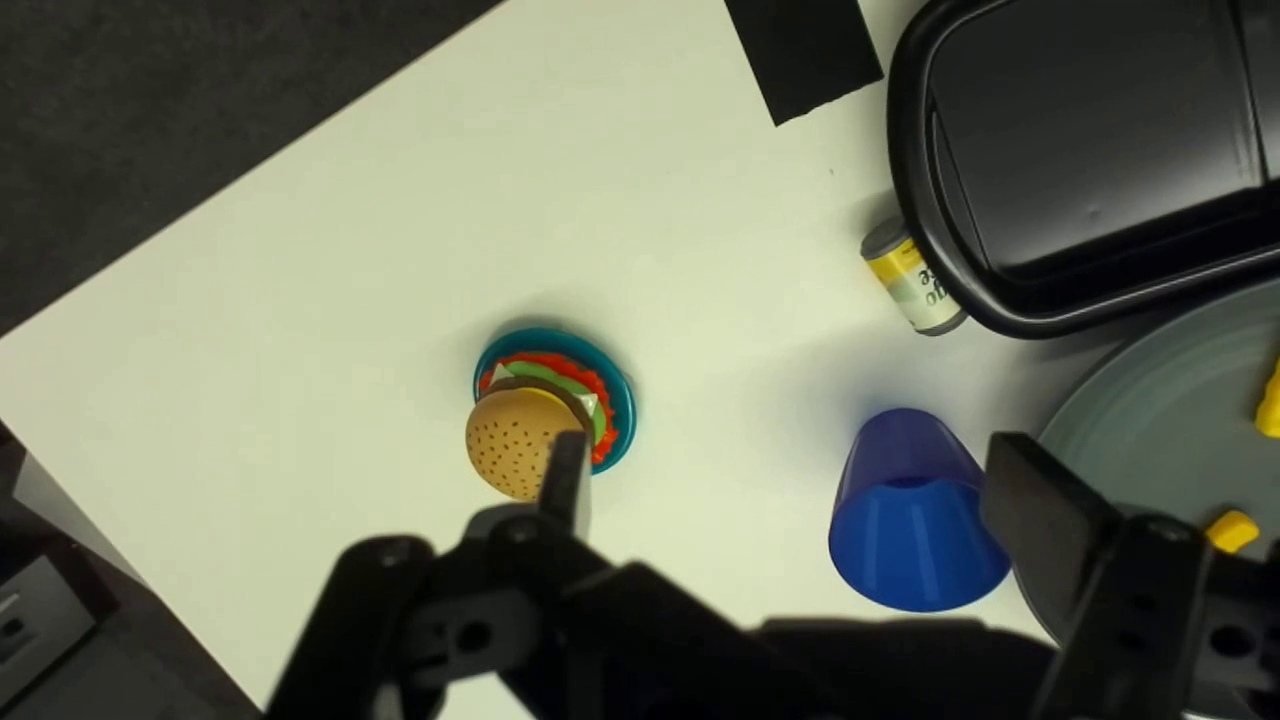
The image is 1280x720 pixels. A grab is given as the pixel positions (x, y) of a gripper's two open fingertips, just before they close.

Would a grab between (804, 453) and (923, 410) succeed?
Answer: No

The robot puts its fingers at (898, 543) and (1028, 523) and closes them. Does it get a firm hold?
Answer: No

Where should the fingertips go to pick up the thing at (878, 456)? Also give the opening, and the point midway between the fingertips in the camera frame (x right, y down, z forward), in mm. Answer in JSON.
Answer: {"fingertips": [[811, 522], [970, 442]], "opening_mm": 87, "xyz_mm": [117, 59, 352]}

